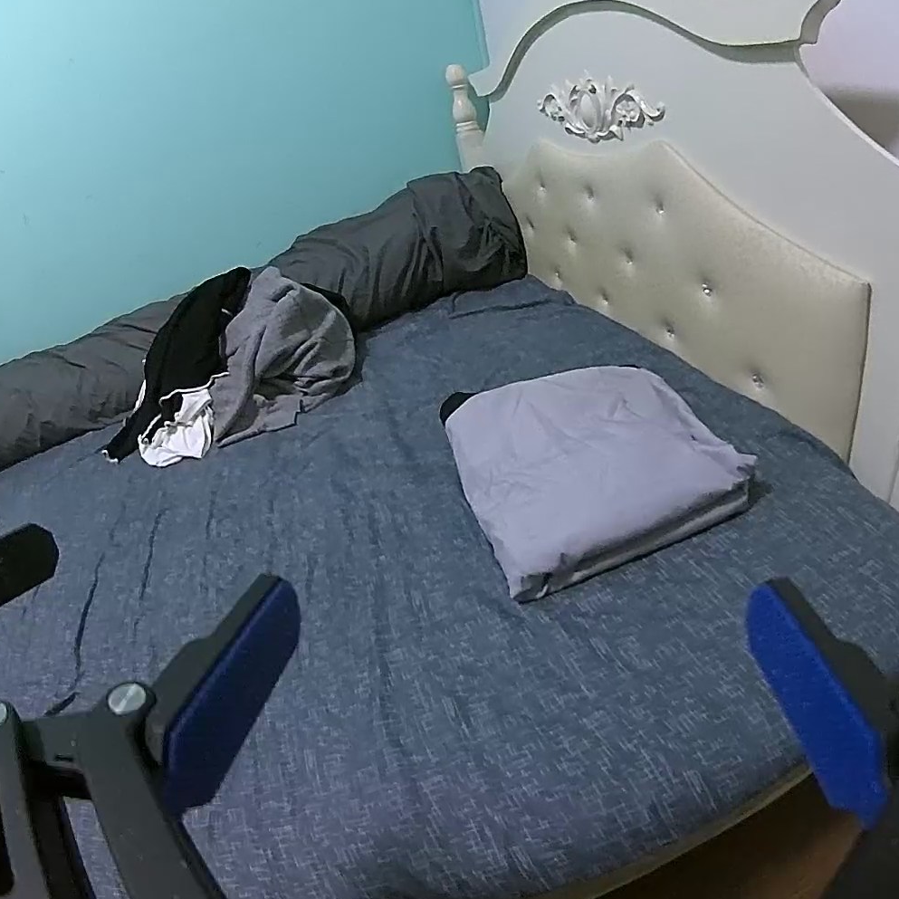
For the pale lavender garment at 582,468, the width is 27.8 cm.
Looking at the dark grey quilt at 452,746 and the pale lavender garment at 582,468, the camera sits closer to the dark grey quilt.
Measured point to point, the tufted cream headboard at 683,182 and the dark grey quilt at 452,746 are 69.5 cm apart.
